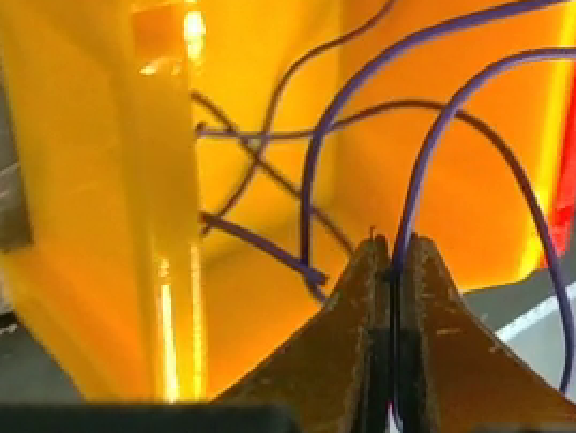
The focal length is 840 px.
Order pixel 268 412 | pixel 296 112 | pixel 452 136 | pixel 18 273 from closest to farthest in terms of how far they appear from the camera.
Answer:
pixel 268 412 < pixel 18 273 < pixel 452 136 < pixel 296 112

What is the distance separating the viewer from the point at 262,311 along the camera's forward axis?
0.24 meters

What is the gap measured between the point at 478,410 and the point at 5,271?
0.515 ft

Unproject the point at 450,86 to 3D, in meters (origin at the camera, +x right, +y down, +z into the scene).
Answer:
(0.044, -0.035, 0.220)

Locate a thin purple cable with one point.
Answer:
(442,121)

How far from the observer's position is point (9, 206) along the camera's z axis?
0.21 meters

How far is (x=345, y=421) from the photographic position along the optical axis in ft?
0.24

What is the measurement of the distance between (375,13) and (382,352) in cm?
14.7

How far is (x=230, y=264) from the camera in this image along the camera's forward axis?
256mm

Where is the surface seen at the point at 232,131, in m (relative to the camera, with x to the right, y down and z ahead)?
(-0.015, -0.024, 0.237)

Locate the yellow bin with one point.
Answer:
[73, 63]

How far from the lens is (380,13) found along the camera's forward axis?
224 millimetres

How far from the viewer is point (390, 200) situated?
0.26 meters

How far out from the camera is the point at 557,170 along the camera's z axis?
0.21m

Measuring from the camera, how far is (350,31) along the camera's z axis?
241mm

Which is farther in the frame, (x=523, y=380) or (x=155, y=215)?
(x=155, y=215)

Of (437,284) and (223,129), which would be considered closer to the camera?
(437,284)

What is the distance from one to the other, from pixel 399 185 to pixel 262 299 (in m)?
0.05

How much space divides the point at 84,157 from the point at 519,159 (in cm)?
11.0
